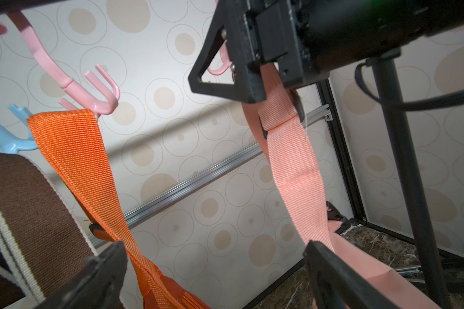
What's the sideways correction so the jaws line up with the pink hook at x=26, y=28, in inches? Left: 5.7 inches
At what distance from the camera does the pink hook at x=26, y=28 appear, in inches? 5.4 inches
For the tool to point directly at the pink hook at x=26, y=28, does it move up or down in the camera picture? Up
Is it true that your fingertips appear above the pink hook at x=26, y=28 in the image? No
